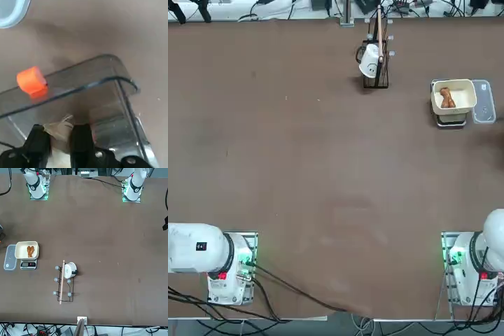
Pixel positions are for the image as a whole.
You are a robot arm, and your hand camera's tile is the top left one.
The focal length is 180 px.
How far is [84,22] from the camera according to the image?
17.9 centimetres

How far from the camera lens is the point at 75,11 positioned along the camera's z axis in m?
0.17

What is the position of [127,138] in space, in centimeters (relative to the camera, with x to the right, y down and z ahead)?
(4.9, 6.2, 21.6)

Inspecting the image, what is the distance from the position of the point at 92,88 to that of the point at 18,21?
11.1cm

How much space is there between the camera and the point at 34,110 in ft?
0.78

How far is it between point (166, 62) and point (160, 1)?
6.8 cm

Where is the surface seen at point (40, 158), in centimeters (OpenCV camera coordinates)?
(-2.5, 4.3, 10.6)

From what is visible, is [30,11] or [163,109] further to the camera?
[163,109]

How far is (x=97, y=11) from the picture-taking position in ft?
0.57

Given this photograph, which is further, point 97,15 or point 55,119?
point 55,119

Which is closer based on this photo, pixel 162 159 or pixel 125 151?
pixel 125 151

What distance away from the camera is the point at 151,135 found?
269mm

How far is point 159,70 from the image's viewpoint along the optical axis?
0.694 ft

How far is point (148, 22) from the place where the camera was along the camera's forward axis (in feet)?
0.59

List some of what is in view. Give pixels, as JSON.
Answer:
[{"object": "orange knob", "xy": [32, 81]}, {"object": "clear drawer", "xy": [62, 101]}]

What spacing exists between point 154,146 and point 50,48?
21.2cm

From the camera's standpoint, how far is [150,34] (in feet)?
0.62

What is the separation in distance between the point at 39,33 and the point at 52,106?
97 millimetres
